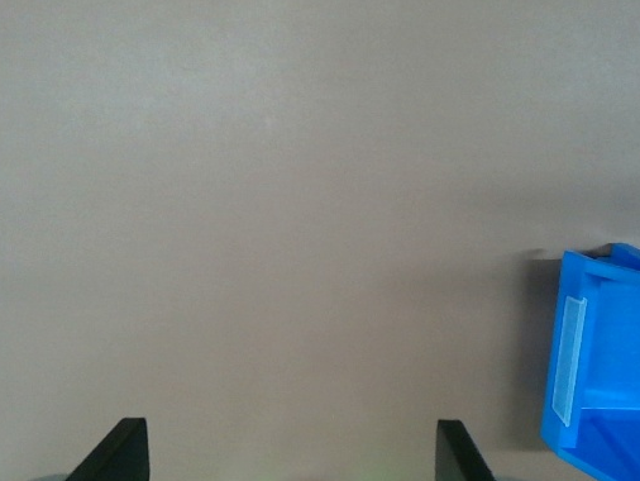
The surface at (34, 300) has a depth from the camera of 664 mm.
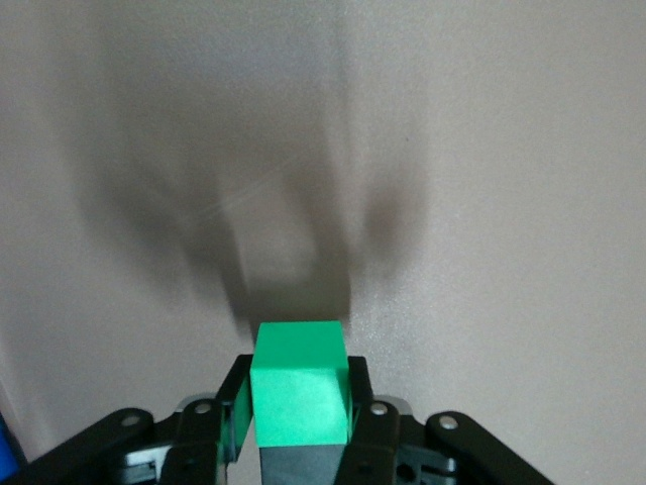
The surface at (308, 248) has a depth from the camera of 158 mm.
